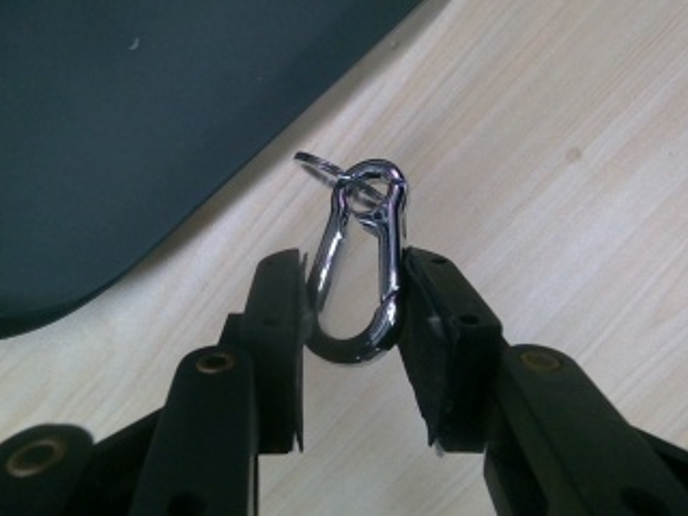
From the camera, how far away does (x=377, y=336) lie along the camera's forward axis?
0.101m

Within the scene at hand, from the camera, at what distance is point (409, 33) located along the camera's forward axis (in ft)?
0.580

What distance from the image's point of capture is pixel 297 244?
18.2 cm

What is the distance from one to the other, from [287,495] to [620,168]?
19.5 cm

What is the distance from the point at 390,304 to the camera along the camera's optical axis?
0.101 metres

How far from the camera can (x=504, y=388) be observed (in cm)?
7.3

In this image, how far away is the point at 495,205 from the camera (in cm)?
19.3

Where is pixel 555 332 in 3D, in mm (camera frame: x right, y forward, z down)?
(90, 207, 32)

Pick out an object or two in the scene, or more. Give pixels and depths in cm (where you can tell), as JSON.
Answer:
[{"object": "small split key ring", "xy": [325, 164]}, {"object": "shiny silver metal carabiner clip", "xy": [357, 267], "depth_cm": 18.7}]

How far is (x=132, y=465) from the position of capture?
6.3 centimetres

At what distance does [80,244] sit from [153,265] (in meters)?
0.028

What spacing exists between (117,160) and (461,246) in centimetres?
13.7

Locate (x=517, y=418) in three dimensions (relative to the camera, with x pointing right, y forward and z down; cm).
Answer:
(2.4, 6.8, 2.3)

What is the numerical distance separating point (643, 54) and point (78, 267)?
23.6 centimetres

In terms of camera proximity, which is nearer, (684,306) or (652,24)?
(652,24)

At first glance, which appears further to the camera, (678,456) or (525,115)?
(525,115)

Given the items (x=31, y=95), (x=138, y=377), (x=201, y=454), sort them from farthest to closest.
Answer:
(x=138, y=377)
(x=31, y=95)
(x=201, y=454)

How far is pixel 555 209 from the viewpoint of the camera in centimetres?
19.8
